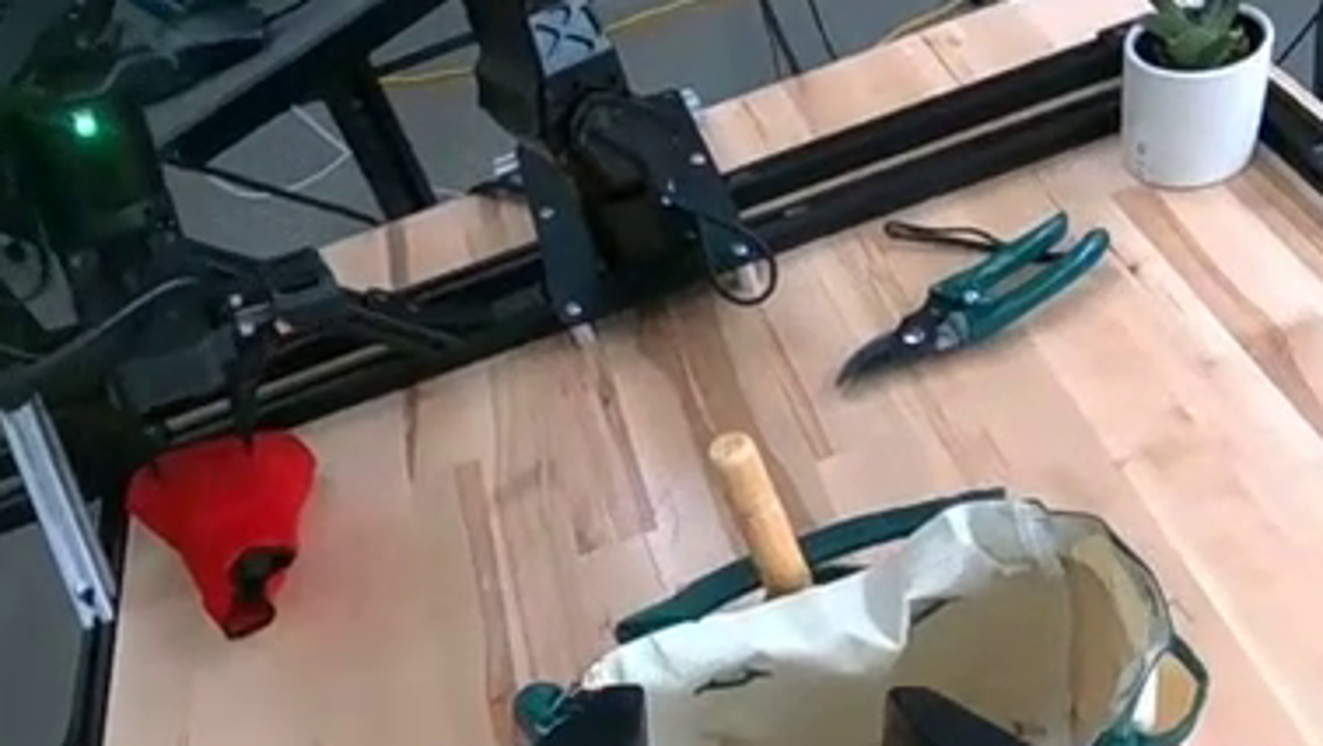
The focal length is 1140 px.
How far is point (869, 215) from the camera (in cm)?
70.7
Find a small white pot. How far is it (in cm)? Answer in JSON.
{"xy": [1188, 110], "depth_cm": 62.0}
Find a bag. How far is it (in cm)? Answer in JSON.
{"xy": [1009, 614], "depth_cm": 39.4}
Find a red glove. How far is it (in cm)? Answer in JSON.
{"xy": [222, 492], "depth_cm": 62.1}
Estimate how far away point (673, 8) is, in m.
2.604
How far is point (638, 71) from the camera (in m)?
2.489
